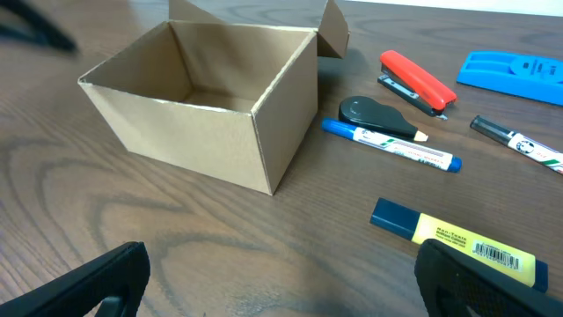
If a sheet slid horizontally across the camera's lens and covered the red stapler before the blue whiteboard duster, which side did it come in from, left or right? Left.
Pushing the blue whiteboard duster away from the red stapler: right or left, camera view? Right.
